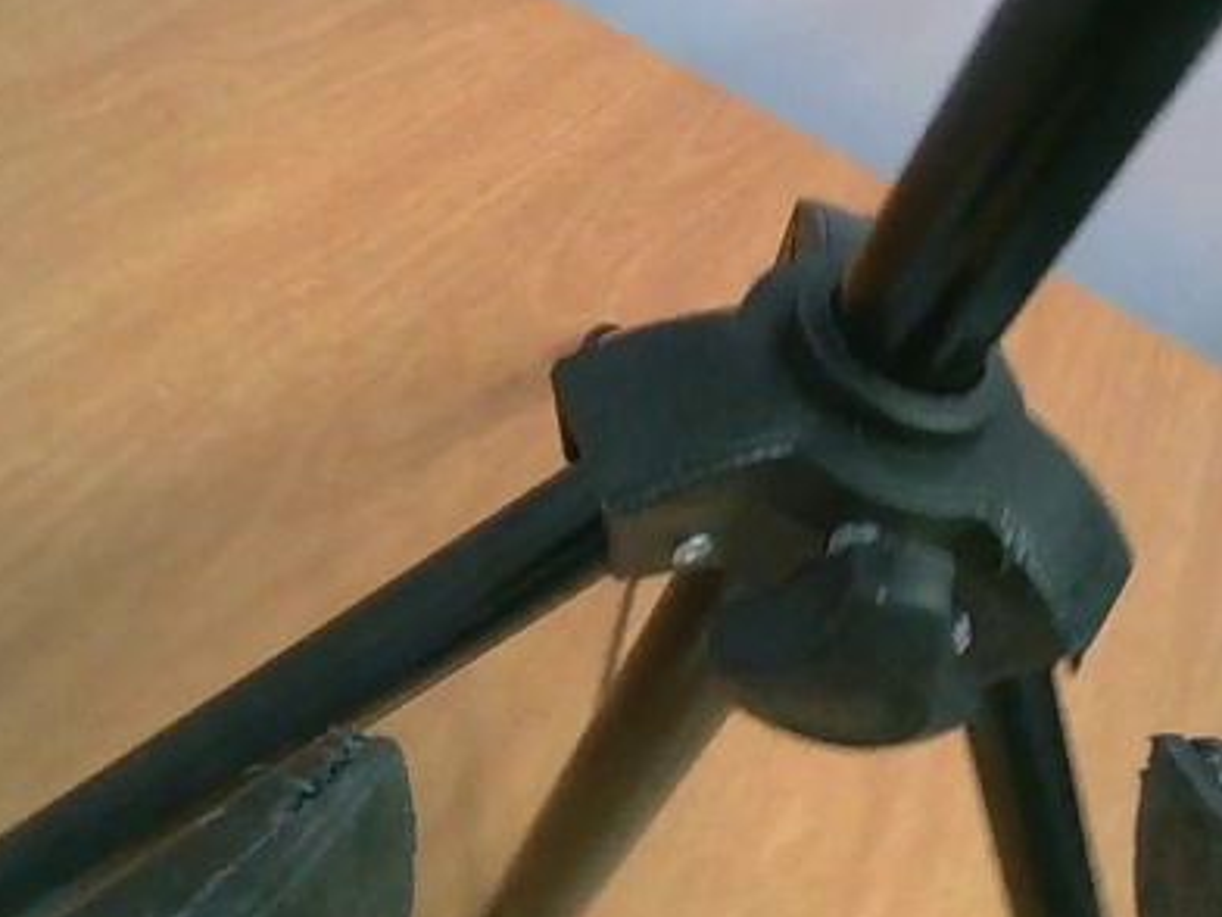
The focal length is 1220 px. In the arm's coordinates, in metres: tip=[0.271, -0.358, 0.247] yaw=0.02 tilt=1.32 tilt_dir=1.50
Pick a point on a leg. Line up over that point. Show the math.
Leg: pixel (662, 712)
Going straight down, the gripper lands: below the picture
Gap right in the picture ≈ 0.006 m
Gap up in the picture ≈ 0.054 m
Picture right, in the arm's axes = (cos(yaw), sin(yaw)) = (cos(0.02), sin(0.02)) = (1.000, 0.020)
Picture up, in the arm's axes = (-sin(yaw), cos(yaw)) = (-0.020, 1.000)
Move = gap right * picture right + gap up * picture up = 0.006 * (1.000, 0.020) + 0.054 * (-0.020, 1.000) = (0.005, 0.054) m
Goal = tip + move = (0.271, -0.358) + (0.005, 0.054) = (0.276, -0.304) m
Distance to move = sqrt(0.005^2 + 0.054^2) = 0.054 m
Lined up to begin with (within 0.02 m)? 0.054 >= 0.02, so no
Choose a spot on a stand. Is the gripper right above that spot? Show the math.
Stand: pixel (890, 556)
Going straight down, the gripper lands: below the picture
Gap right in the picture ≈ 0.010 m
Gap up in the picture ≈ 0.024 m
Picture right, in the arm's axes = (cos(yaw), sin(yaw)) = (cos(0.02), sin(0.02)) = (1.000, 0.020)
Picture up, in the arm's axes = (-sin(yaw), cos(yaw)) = (-0.020, 1.000)
Move = gap right * picture right + gap up * picture up = 0.010 * (1.000, 0.020) + 0.024 * (-0.020, 1.000) = (0.010, 0.024) m
Goal = tip + move = (0.271, -0.358) + (0.010, 0.024) = (0.281, -0.334) m
Distance to move = sqrt(0.010^2 + 0.024^2) = 0.026 m
Lined up (within 0.02 m)? 0.026 >= 0.02, so no
